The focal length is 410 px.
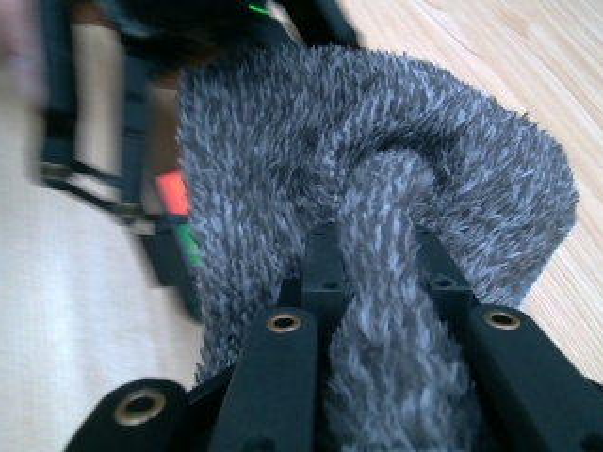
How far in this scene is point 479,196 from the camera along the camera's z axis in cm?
11.7

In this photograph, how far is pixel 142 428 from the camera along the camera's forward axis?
5.4cm

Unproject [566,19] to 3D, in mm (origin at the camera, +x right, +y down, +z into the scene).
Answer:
(246, -192, 360)

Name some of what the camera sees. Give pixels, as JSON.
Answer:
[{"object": "cloth", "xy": [387, 170]}]

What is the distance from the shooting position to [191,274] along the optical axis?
137 millimetres

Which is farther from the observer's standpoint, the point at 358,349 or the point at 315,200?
the point at 315,200

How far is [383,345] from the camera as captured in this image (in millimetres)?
67

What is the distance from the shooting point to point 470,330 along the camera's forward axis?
0.222ft

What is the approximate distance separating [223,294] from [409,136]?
0.077 m

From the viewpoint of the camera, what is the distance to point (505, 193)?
0.116 m

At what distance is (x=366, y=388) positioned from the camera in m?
0.063

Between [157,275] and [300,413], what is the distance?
4.03 inches

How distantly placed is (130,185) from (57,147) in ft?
0.068

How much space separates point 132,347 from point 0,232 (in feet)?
0.277

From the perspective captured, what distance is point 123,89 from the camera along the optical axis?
0.401ft

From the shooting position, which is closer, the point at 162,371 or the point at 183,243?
the point at 183,243

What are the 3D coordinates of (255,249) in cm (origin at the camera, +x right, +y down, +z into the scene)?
(-1.0, 0.5, 9.7)

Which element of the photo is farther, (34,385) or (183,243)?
(34,385)
